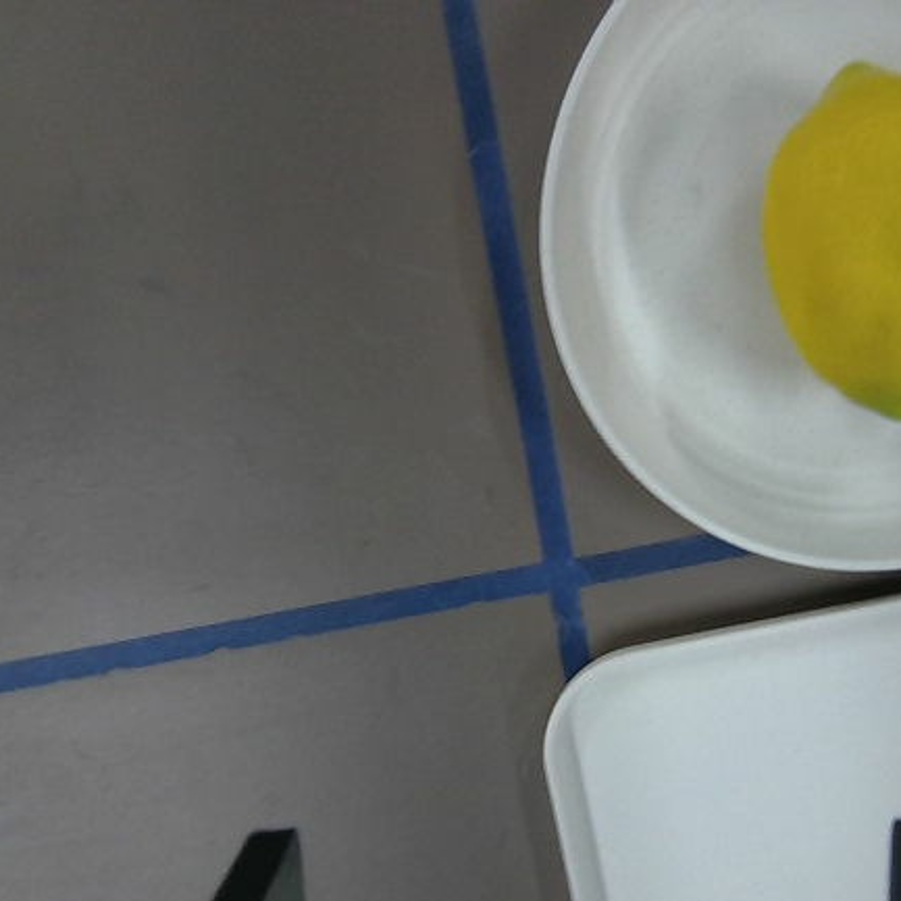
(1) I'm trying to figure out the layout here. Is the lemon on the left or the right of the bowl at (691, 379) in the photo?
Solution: right
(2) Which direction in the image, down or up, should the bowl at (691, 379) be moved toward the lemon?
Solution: up
